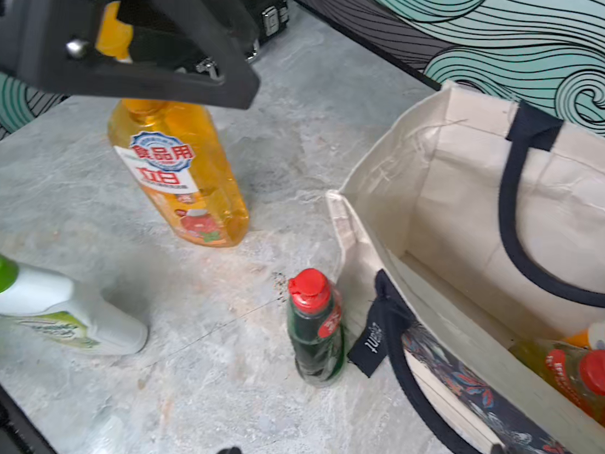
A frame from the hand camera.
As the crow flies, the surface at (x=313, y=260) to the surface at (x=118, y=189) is 12 in.
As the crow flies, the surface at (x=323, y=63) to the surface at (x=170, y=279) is 17 in.
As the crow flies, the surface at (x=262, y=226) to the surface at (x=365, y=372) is 9 in.
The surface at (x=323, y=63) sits 27 in from the camera.
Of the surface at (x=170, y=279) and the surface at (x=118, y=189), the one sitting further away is the surface at (x=118, y=189).
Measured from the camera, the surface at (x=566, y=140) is 11 in away.
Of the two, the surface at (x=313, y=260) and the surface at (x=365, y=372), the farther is the surface at (x=313, y=260).
